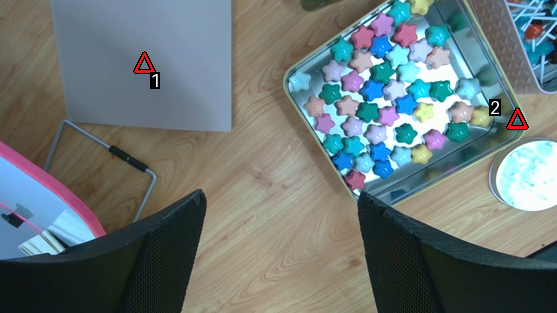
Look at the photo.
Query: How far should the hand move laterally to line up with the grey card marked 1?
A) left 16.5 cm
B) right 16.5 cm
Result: A)
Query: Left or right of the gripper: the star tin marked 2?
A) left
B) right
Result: B)
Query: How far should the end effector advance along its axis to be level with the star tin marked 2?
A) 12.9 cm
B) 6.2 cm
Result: A)
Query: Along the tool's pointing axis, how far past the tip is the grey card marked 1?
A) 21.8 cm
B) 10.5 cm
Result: A)
